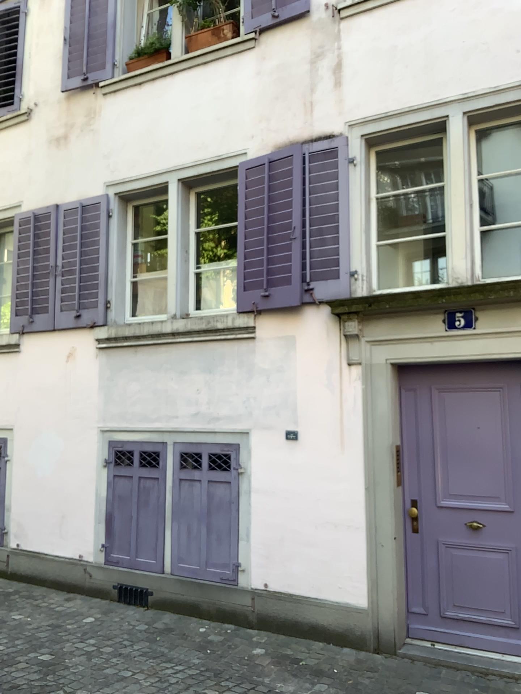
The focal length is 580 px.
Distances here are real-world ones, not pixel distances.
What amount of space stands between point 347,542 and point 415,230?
8.08ft

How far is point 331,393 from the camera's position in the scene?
15.1 feet

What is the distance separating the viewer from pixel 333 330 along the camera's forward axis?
183 inches

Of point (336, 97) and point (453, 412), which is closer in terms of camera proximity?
point (453, 412)

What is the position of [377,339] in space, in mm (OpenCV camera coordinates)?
(885, -47, 4465)

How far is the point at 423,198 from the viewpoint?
4578mm

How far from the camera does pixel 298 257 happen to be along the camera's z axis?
4.78 meters

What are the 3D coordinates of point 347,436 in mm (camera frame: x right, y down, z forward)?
(658, 702, 4473)

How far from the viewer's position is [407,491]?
14.5ft

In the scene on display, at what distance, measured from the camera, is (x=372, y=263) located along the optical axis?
465 cm

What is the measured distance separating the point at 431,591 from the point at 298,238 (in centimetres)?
291

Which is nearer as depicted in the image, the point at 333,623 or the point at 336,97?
the point at 333,623

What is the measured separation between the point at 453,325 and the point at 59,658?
11.7 feet

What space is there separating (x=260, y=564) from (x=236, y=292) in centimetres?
226

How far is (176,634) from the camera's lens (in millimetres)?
4562

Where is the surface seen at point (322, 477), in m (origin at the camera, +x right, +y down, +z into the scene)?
(0.48, 1.03, 4.56)

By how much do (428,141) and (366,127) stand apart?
1.67 feet

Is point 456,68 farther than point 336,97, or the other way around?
point 336,97

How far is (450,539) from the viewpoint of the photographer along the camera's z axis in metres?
4.29

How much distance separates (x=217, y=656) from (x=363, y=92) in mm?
4446

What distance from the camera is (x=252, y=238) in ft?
16.2
